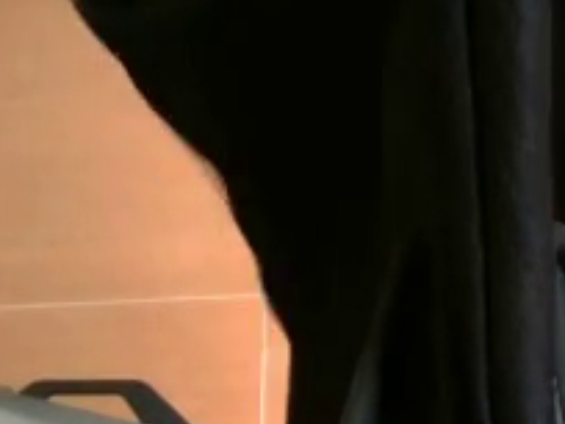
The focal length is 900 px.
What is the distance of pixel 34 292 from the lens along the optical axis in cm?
141.9

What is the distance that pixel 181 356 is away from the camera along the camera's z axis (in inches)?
51.87

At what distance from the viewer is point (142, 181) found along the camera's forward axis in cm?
150.9

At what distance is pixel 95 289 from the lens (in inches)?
55.34

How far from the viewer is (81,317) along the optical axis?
1380 mm

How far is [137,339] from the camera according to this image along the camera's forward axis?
1344mm

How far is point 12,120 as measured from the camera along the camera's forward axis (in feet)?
5.330

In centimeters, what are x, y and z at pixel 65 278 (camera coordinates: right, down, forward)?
(-32.9, 10.5, 142.4)

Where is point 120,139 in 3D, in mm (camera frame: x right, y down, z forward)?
(-268, -117, 1566)

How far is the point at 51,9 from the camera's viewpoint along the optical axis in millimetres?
1768

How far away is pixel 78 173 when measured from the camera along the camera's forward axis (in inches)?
60.59

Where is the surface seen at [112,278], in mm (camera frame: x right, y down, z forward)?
(-257, 104, 1411)
